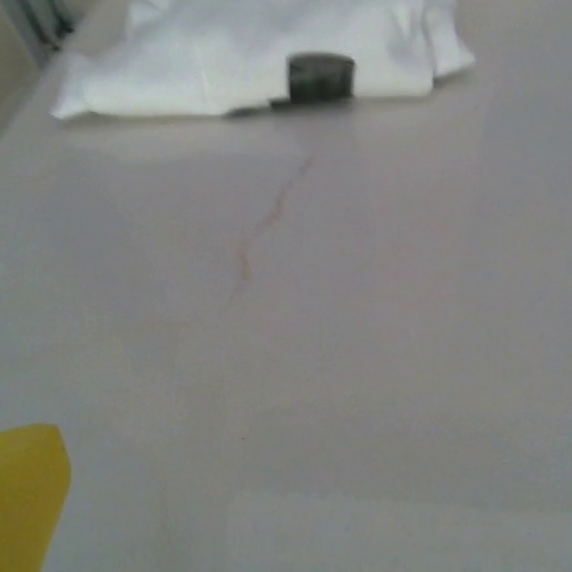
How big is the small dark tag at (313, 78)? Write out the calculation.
True span ≈ 3.6 cm
Endpoints: (287, 78), (353, 78)
Span in the image = 353 - 287 = 66 px
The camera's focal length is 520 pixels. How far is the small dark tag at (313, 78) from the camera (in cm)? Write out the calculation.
Distance from the camera = focal length * true span / span in the image = 520 * 3.6 / 66 = 28.4 cm
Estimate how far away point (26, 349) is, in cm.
22.5
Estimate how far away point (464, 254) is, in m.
0.227
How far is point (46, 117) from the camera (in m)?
0.339
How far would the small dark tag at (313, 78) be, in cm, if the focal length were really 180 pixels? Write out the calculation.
Distance from the camera = focal length * true span / span in the image = 180 * 3.6 / 66 = 9.8 cm
